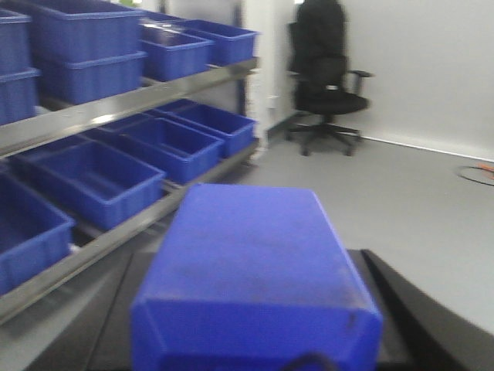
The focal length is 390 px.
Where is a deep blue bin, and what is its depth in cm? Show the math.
Position in the image: (252, 285)
Edges: (145, 277), (360, 277)
Size in the image = 360 − 145 = 215 px
Physical size ≈ 4.2 cm
Depth = focal length × physical size / size in the image = 390 × 4.2 / 215 = 7.6 cm
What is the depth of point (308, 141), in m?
2.920
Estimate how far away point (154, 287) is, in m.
0.074
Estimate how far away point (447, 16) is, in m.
2.631
